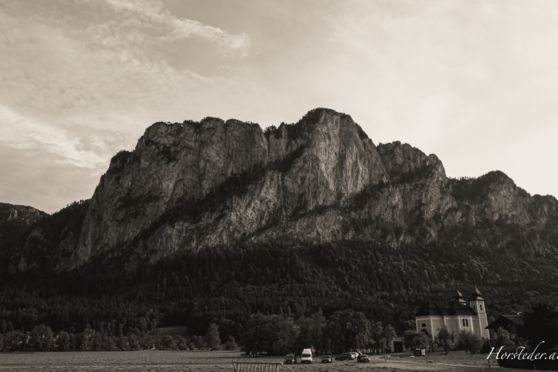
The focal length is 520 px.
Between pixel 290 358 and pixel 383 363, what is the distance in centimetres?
1319

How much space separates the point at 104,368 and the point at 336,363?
30744 mm

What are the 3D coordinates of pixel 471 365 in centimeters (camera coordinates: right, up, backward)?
(2148, -2001, -5823)

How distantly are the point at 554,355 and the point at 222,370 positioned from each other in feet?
108

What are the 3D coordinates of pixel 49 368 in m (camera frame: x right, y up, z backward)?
(-26.30, -20.89, -58.87)

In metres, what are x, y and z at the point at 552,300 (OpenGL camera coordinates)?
(32.01, -13.44, -61.27)

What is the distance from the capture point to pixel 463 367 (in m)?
55.5

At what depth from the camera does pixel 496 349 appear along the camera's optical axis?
259 feet

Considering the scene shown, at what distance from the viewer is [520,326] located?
2455 inches

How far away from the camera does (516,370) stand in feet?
166

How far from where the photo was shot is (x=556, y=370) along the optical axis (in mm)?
48576

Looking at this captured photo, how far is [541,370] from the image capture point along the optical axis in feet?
161

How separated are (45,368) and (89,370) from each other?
6.08 meters

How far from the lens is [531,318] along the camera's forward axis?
60.3 m

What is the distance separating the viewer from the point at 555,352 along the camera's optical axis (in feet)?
165

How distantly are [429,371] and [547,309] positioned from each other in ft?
62.3

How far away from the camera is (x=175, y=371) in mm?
55641

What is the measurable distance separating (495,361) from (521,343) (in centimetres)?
910
